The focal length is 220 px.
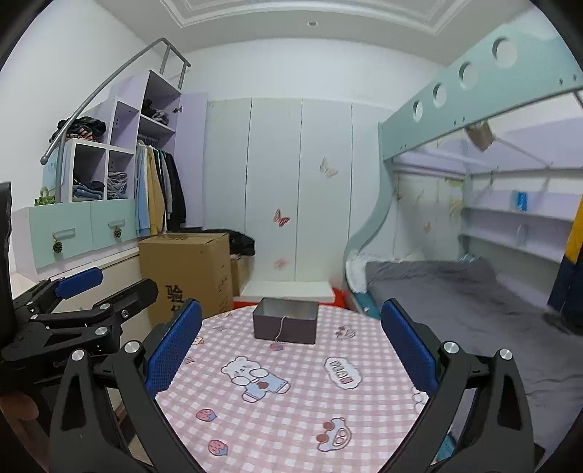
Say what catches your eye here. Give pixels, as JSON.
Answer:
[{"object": "chain", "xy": [281, 324]}]

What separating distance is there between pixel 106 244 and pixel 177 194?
0.70m

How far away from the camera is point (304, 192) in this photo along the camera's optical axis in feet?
5.41

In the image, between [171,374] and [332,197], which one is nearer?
[171,374]

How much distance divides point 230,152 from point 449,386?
1.79 metres

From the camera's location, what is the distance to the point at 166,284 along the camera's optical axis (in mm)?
1028

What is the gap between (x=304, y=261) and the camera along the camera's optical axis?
1730 mm

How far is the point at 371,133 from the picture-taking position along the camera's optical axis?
156.3 cm

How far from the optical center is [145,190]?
1.13m

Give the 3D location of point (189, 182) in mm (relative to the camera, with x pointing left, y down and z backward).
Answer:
(767, -417, -1568)

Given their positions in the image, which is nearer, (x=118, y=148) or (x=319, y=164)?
(x=118, y=148)

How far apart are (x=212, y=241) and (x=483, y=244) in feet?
6.73

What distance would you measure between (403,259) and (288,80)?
1.75 m

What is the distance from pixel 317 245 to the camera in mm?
1709

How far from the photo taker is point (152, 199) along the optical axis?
3.832 ft

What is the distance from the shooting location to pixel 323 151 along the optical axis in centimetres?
159.7

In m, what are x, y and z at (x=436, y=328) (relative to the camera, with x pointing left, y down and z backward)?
(-0.636, 0.395, -0.769)
